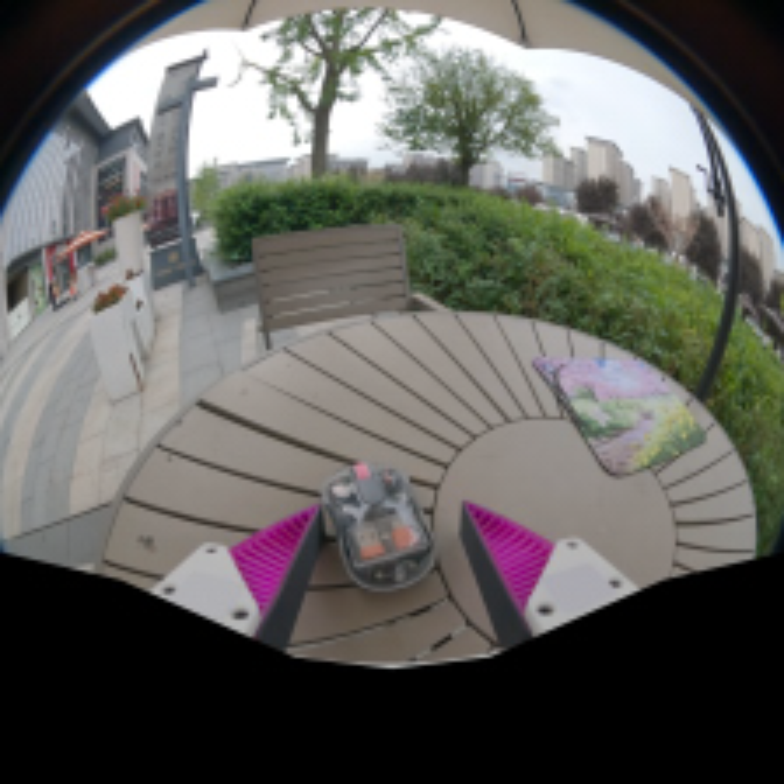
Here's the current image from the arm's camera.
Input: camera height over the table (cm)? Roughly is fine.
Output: 20 cm
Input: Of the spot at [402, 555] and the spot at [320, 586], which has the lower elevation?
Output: The spot at [320, 586]
